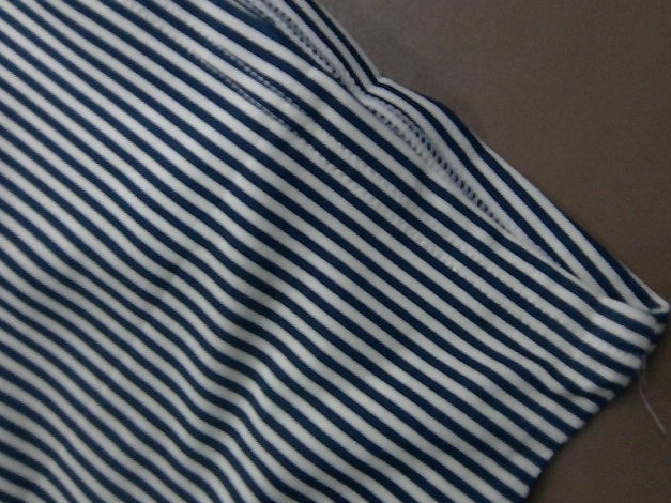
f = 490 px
From the viewpoint of this photo, the surface at (428, 57) is 16.0 cm away.
The distance between the lens and the surface at (379, 211) is 15.7 cm.
Seen from the camera, the surface at (637, 217) lies at a depth of 15.3 cm.
The actual distance between the surface at (379, 211) and the surface at (299, 148) is close to 3.2 cm.
The estimated depth of the surface at (25, 128) from the camera is 16.6 cm.
The surface at (252, 157) appears at a camera distance of 15.3 cm.
Measured from the camera, the surface at (299, 148) is 15.4 cm away.
